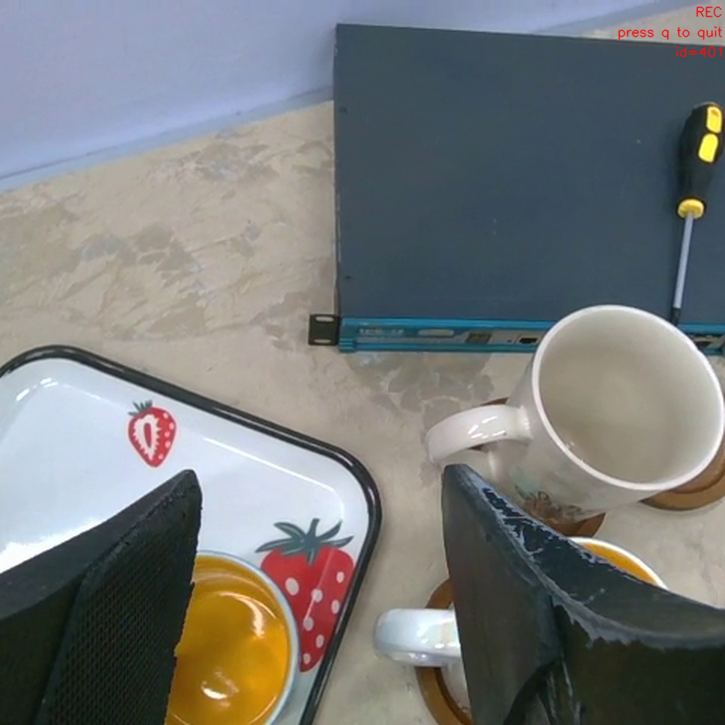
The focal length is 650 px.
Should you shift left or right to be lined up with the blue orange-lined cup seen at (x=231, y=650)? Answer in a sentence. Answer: To center on the blue orange-lined cup seen at (x=231, y=650), the arm must translate left.
